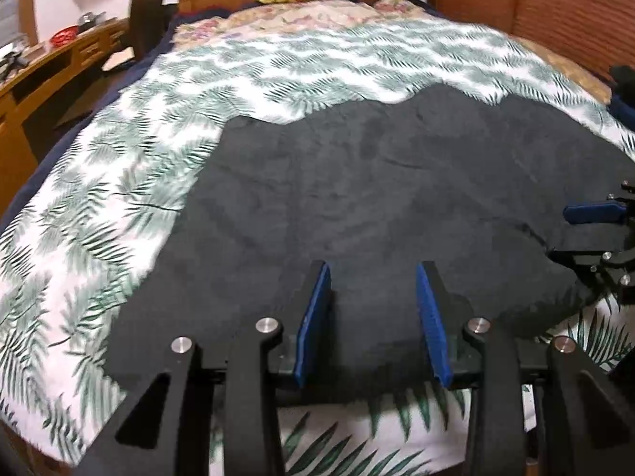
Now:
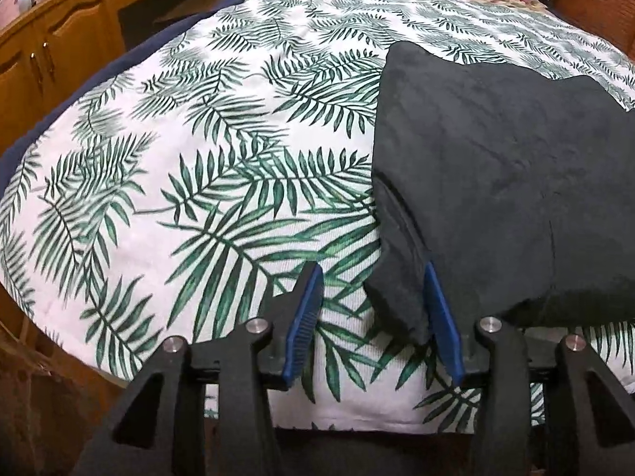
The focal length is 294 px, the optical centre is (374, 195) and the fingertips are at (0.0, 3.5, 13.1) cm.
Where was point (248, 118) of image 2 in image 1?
[105, 246]
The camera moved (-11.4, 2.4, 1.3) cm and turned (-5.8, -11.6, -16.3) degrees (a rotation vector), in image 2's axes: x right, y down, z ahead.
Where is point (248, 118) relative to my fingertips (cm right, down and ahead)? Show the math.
Match in image 1: (105, 246)
Lens distortion: too large to triangulate
Depth ≈ 23.3 cm
Right of the camera ≈ -11.0 cm
Down from the camera ≈ -6.6 cm
Offset = (right, down, depth) − fingertips = (-11.0, -6.6, 23.3) − (0.0, 3.5, 13.1) = (-11.0, -10.1, 10.2) cm
Would closing now pinch that exact spot? no
